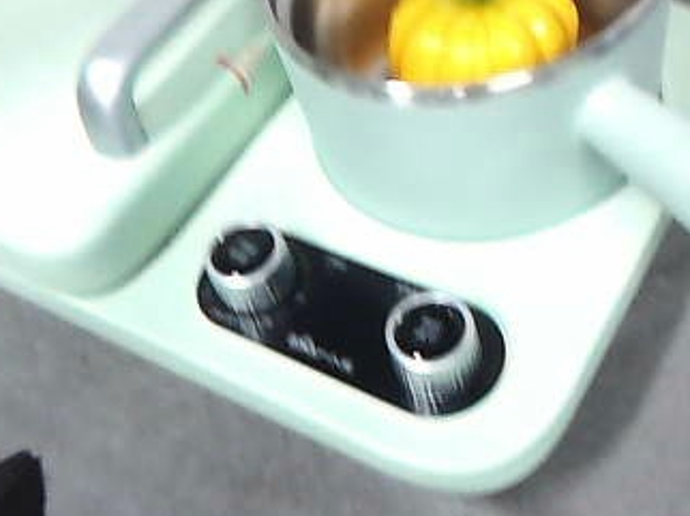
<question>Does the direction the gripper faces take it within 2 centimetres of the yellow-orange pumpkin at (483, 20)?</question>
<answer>No.</answer>
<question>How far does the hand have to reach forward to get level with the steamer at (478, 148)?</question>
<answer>Approx. 23.1 centimetres.</answer>
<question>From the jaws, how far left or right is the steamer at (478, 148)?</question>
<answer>Probably 2.8 centimetres right.</answer>
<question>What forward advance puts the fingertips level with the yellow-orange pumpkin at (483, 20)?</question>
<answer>Roughly 29.2 centimetres ahead of the tips.</answer>
